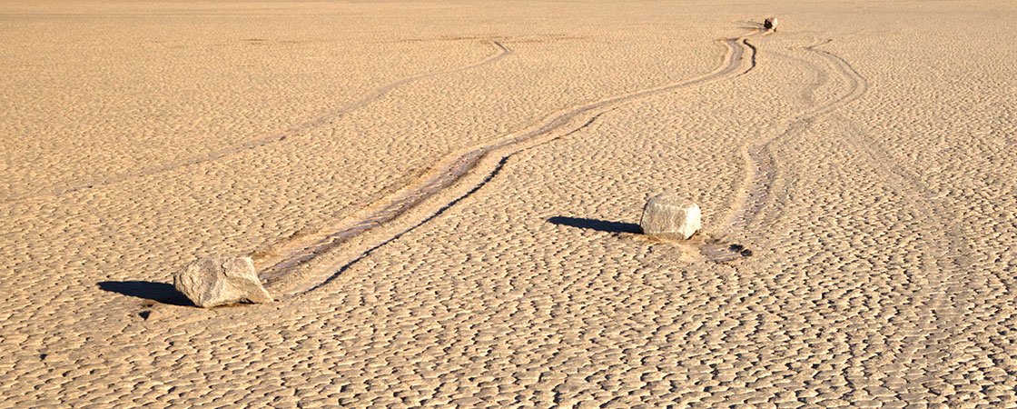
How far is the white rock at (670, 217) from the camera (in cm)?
555.5
